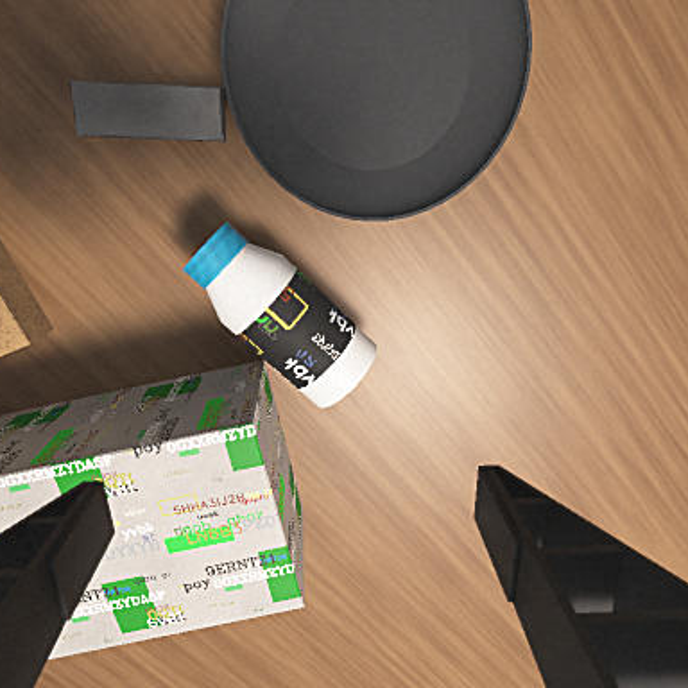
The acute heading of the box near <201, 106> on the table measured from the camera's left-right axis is 2°.
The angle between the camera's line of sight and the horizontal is 71°.
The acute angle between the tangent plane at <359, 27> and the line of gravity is 90°.
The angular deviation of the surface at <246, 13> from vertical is 57°.
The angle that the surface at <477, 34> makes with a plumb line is 69°.
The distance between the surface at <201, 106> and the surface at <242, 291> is 3 inches.
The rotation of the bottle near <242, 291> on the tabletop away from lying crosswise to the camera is 45°.
